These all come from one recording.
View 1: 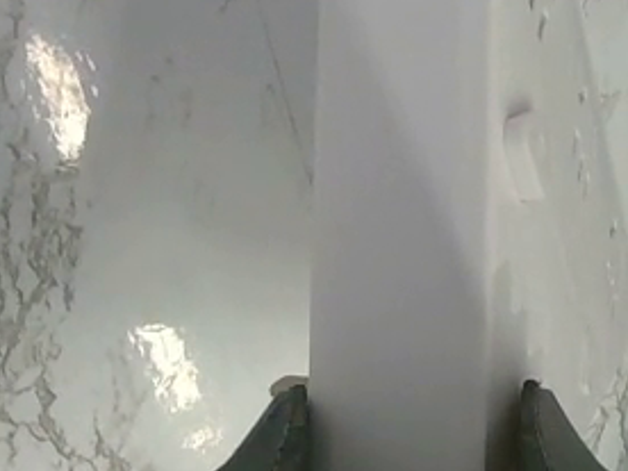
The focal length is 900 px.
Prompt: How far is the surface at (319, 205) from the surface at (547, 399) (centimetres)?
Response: ~4.5 centimeters.

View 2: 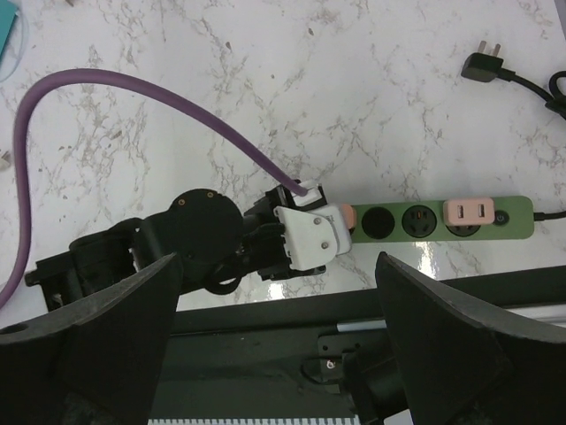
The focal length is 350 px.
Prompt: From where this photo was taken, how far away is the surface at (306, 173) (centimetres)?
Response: ~46.7 centimeters.

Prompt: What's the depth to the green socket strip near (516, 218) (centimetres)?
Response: ~35.3 centimeters.

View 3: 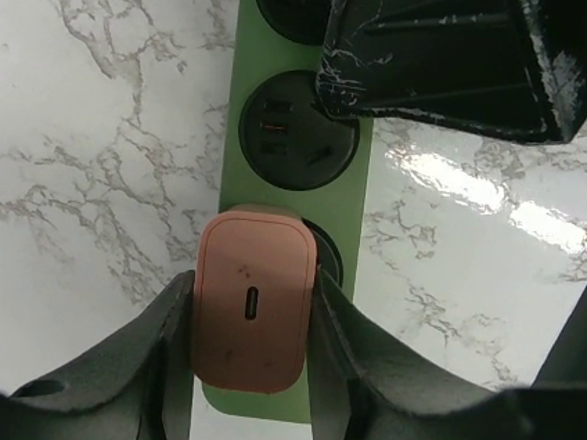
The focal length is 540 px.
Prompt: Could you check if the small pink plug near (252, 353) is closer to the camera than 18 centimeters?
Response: Yep.

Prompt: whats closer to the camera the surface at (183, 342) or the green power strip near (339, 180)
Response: The surface at (183, 342).

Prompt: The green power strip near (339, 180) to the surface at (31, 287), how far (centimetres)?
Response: ~12.3 centimeters.

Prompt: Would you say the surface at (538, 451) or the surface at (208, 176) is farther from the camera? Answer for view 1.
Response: The surface at (208, 176).

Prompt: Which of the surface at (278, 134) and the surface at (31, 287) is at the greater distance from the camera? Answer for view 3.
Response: The surface at (31, 287).

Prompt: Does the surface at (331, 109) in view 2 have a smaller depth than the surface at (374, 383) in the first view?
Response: Nope.

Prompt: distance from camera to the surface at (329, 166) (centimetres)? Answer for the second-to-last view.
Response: ~45.7 centimeters.

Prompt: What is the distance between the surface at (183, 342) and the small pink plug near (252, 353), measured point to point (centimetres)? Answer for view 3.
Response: ~1.8 centimeters.

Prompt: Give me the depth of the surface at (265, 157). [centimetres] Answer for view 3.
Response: ~16.7 centimeters.

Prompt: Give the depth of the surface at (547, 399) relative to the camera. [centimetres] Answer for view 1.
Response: ~12.7 centimeters.

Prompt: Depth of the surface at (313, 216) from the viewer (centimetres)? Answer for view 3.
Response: ~17.0 centimeters.

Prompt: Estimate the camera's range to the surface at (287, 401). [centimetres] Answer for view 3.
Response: ~17.4 centimeters.

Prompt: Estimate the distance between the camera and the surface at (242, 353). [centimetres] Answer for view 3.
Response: ~12.7 centimeters.

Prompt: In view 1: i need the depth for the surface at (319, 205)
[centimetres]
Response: ~14.0 centimeters.

